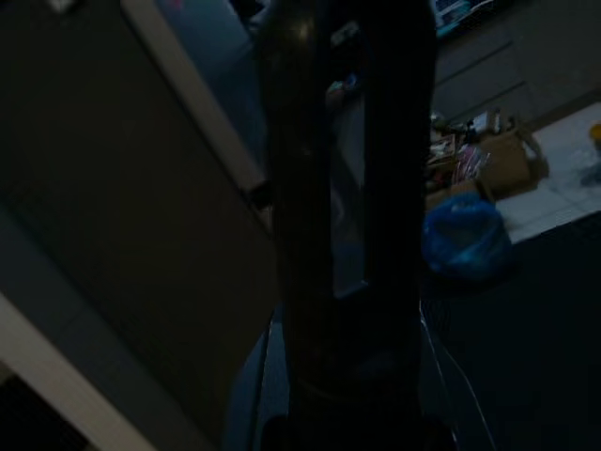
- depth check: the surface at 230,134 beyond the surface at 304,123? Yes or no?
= Yes
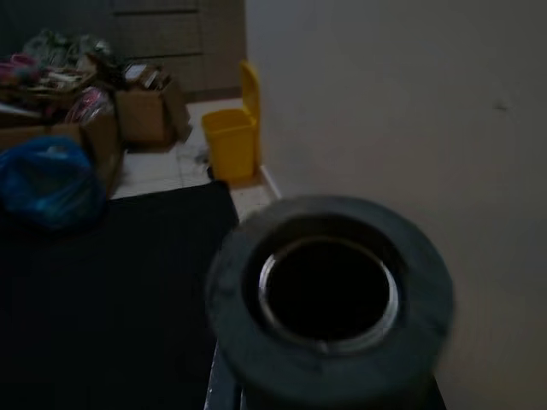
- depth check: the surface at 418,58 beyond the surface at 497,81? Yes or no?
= Yes
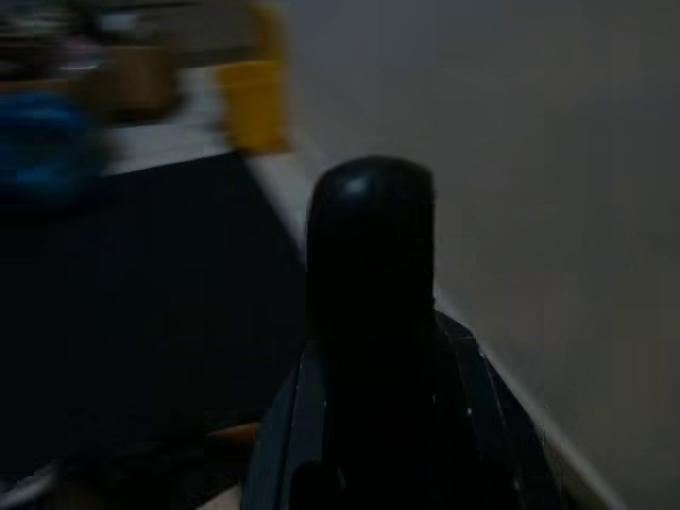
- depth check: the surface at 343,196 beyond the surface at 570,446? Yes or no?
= No
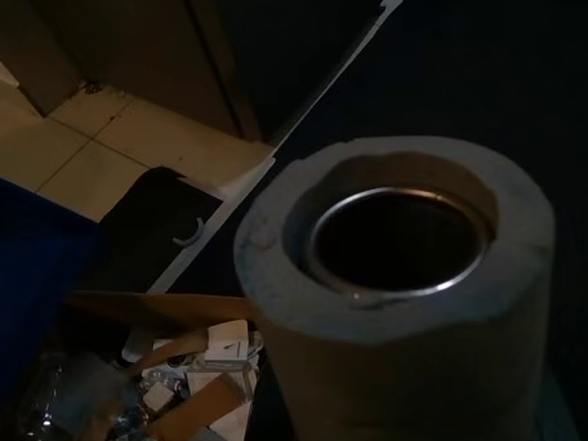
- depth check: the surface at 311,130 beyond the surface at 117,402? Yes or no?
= Yes
